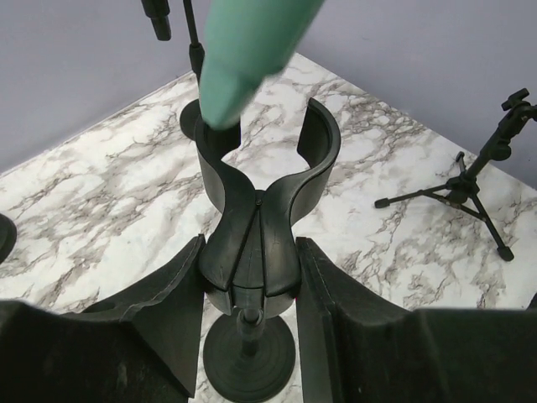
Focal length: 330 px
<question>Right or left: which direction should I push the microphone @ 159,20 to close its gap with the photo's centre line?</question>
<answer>Right</answer>
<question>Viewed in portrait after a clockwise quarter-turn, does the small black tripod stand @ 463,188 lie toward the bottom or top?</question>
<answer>Bottom</answer>
